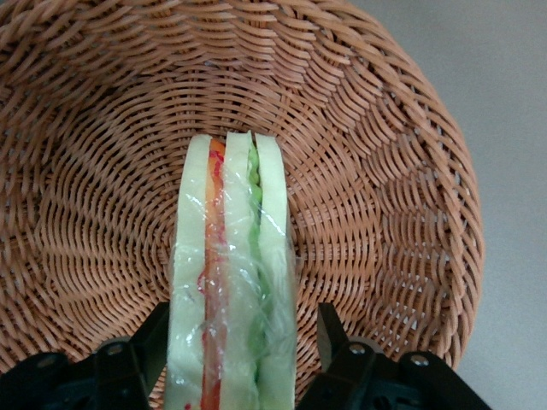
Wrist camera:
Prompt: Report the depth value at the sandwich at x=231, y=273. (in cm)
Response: ~12.6 centimetres

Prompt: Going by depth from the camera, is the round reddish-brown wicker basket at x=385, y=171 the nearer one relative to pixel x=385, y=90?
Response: no

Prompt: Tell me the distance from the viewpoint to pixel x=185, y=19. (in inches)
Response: ~6.3 inches

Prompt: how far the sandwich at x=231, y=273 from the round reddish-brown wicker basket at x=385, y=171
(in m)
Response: ~0.107 metres

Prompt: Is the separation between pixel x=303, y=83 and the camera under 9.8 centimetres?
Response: no

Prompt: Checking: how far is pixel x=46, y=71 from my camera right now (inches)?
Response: ~6.6 inches

